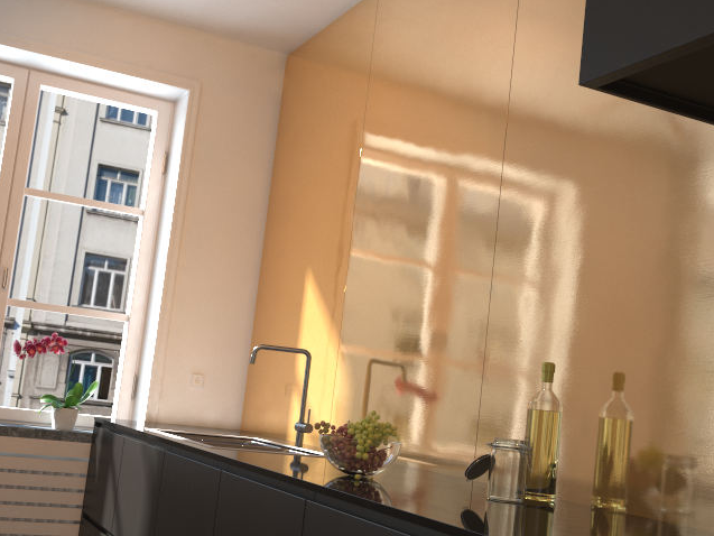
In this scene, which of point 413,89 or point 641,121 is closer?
point 641,121

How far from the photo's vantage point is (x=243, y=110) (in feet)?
16.3

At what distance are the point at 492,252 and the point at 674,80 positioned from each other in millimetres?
1151

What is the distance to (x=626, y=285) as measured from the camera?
243 centimetres

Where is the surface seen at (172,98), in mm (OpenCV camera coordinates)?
(-926, -850, 5004)

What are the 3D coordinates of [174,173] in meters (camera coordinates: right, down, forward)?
(-0.89, -0.46, 4.85)

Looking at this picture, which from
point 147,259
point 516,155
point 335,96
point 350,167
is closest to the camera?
point 516,155

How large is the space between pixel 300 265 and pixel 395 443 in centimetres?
201

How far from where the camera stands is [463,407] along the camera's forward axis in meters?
3.01

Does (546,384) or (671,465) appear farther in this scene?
(546,384)

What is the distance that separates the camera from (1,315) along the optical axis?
4.62 metres

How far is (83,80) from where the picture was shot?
4.88m

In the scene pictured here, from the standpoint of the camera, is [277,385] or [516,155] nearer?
[516,155]

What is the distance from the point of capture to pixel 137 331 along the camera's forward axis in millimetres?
4885

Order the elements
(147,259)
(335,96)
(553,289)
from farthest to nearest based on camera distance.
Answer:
(147,259)
(335,96)
(553,289)

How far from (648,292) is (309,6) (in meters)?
2.56

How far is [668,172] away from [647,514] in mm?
801

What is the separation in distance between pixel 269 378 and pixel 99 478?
2.84 ft

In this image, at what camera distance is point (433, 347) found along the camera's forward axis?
3242mm

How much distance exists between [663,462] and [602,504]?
0.23 meters

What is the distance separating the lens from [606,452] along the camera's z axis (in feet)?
7.84

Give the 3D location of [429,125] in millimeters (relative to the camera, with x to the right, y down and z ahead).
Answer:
(258, -506, 3516)

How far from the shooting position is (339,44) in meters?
4.44
